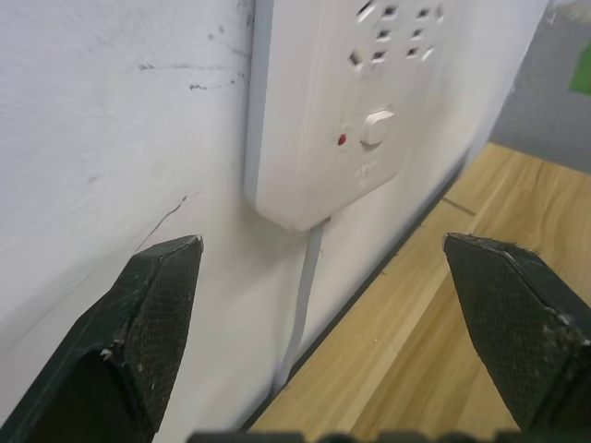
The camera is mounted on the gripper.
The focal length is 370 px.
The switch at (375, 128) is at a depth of 15.0 cm.
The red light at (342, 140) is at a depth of 13.9 cm.
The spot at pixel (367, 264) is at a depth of 33.9 cm.
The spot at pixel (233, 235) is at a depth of 14.9 cm.
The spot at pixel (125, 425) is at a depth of 6.5 cm.
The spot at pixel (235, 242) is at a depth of 15.3 cm.
